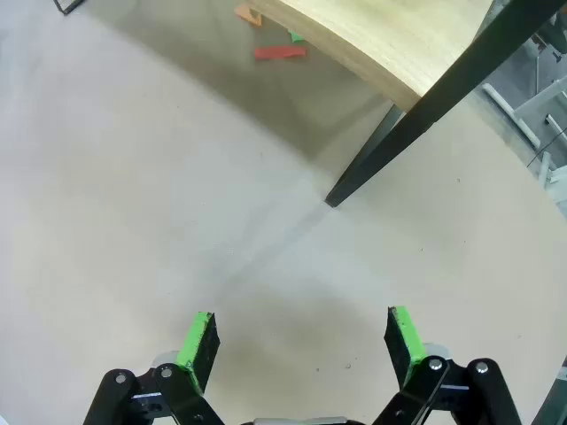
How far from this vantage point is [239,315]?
0.815 feet

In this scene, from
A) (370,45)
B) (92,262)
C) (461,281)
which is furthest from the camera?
(461,281)

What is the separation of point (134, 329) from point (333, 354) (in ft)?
0.554

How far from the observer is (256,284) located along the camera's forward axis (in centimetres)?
25.4

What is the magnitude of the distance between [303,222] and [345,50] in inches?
6.52

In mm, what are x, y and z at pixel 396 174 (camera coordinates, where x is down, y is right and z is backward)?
(-41, 106, -282)

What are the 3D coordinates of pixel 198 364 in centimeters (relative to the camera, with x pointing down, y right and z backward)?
(5.2, -3.0, -10.3)

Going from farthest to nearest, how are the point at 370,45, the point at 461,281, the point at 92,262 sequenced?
1. the point at 461,281
2. the point at 92,262
3. the point at 370,45

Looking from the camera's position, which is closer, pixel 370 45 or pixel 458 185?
pixel 370 45

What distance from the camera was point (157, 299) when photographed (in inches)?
9.55

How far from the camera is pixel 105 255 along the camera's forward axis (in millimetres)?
243

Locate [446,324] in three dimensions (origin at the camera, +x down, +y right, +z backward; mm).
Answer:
(101, 158, -266)

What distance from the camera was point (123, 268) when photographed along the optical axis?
0.243 m

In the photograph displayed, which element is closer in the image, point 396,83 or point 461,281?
point 396,83

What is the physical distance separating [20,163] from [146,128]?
0.481 ft

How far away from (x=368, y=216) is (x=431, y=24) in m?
0.176

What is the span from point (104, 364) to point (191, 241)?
137 mm

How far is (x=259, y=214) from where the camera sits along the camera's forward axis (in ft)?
0.863

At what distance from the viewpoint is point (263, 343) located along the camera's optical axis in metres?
0.247

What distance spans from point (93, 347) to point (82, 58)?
0.293m

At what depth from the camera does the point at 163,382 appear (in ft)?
0.276

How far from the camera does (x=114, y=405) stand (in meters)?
0.071

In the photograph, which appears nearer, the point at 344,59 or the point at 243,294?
the point at 344,59
